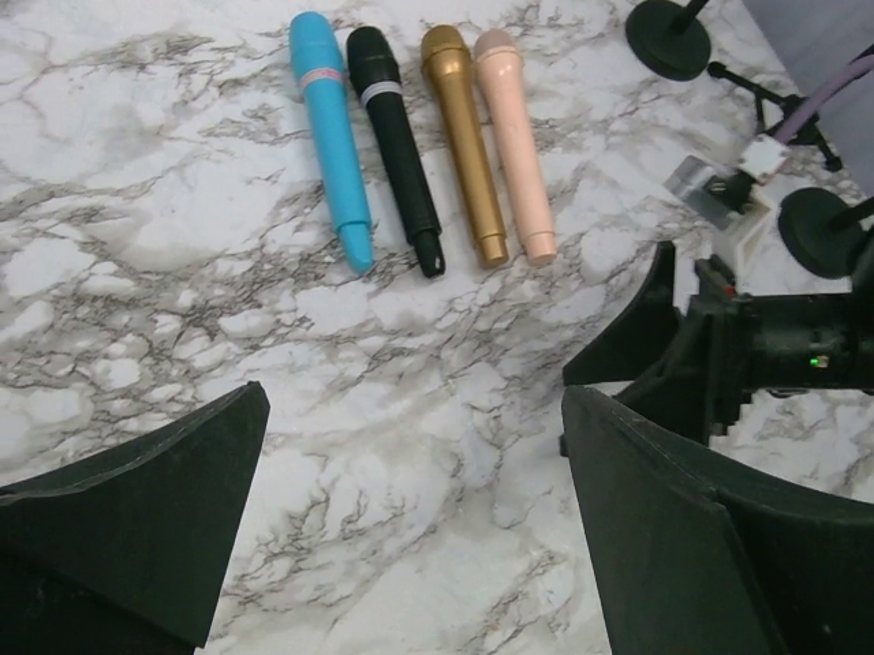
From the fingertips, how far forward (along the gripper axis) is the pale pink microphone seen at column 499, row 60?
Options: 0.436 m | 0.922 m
0.436 m
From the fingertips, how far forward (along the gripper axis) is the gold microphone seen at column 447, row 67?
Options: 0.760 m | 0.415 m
0.415 m
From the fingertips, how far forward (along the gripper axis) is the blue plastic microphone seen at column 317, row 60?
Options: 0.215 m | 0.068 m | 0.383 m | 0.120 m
0.383 m
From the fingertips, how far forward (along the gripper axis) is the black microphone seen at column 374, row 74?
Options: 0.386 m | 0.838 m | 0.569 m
0.386 m
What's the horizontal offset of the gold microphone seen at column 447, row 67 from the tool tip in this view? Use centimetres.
Right 1.3 cm.
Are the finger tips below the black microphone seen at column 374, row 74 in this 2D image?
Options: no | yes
yes
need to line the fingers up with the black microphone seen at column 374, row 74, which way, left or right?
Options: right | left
left
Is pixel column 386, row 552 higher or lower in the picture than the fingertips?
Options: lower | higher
lower
